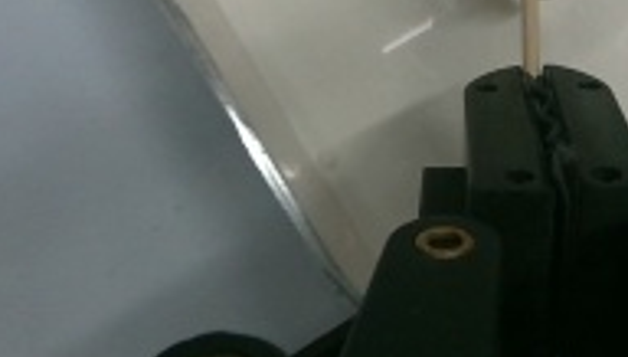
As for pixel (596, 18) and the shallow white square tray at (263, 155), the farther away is pixel (596, 18).
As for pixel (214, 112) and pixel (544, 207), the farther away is pixel (214, 112).
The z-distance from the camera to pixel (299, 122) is 12 cm.
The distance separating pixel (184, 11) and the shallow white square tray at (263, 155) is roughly 3 cm.
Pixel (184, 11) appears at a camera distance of 12 cm.
